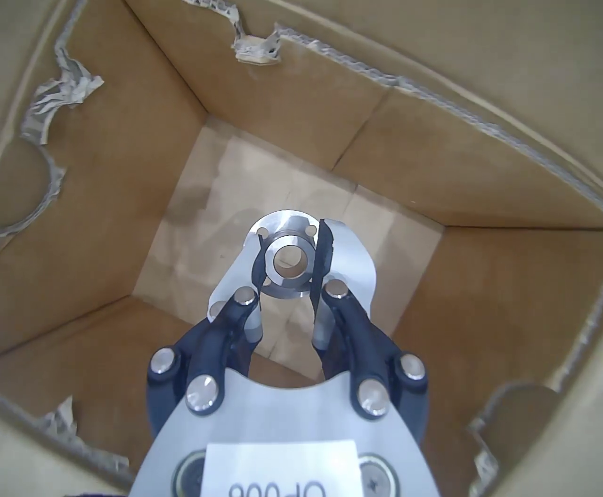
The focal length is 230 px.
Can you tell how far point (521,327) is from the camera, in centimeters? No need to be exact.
13 centimeters
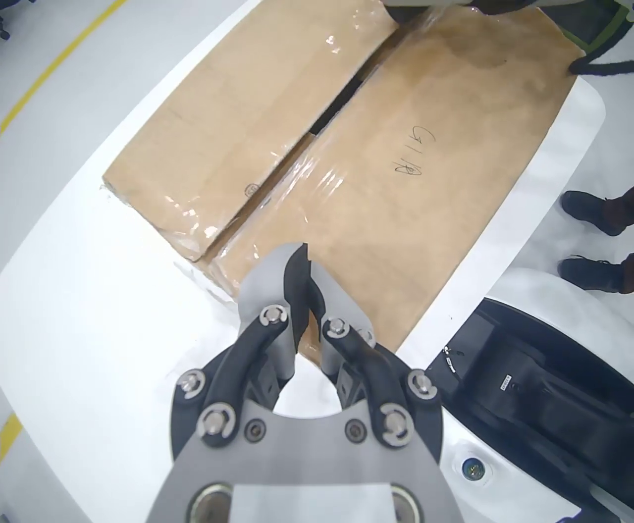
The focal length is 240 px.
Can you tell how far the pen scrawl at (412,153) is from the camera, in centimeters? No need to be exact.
15 centimeters
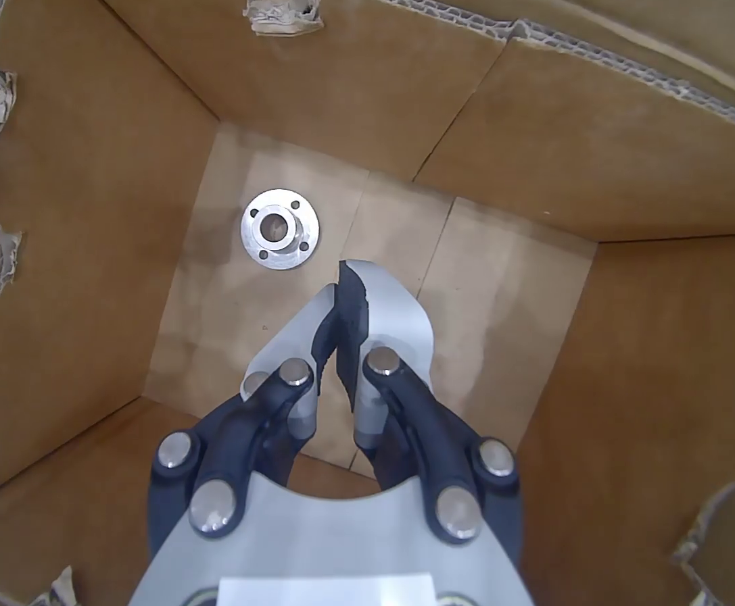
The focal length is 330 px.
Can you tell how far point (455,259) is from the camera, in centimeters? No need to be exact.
23 centimeters
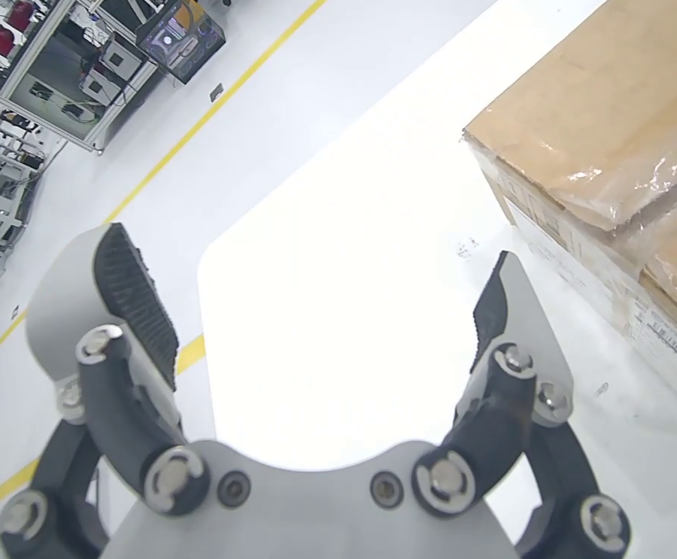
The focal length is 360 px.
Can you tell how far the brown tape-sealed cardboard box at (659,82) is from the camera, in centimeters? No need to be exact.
18 centimeters
